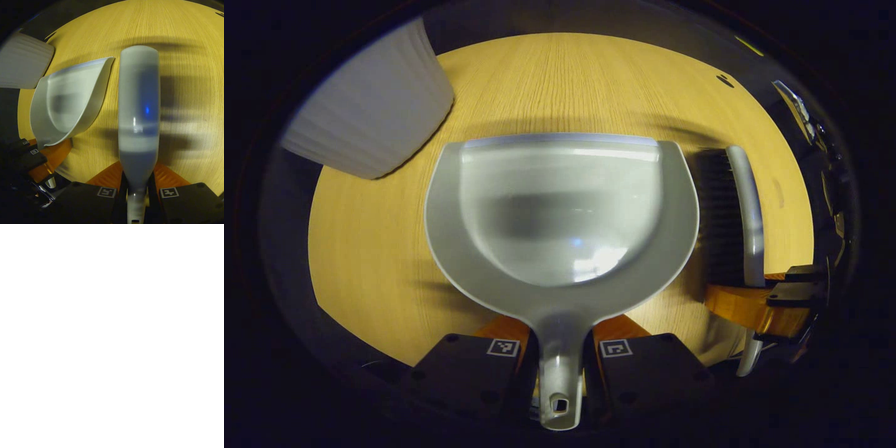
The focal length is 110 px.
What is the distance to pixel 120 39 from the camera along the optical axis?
0.468 feet

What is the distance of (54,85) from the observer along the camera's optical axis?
22.3 cm

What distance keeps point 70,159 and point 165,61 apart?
28.1cm

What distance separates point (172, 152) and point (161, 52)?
0.157 metres

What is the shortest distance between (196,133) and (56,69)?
31.5 centimetres

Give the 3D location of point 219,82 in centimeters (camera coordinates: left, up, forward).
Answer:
(-12.9, 4.5, 7.9)

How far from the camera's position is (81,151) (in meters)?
0.197

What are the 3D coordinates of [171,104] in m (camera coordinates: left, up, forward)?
(-0.070, 0.010, 0.114)

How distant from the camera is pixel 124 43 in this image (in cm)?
14.0

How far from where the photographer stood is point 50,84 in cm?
23.3

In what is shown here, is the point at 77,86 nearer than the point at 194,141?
No

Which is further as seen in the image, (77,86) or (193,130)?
(77,86)

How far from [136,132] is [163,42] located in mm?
144

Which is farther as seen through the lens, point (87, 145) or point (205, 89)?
point (87, 145)

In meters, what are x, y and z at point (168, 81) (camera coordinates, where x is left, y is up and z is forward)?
(-0.067, 0.044, 0.114)

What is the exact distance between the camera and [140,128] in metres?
0.082

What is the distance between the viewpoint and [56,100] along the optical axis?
22.0 centimetres

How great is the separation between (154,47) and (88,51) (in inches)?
4.78

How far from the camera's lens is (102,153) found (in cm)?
17.2

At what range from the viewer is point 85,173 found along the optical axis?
203 millimetres
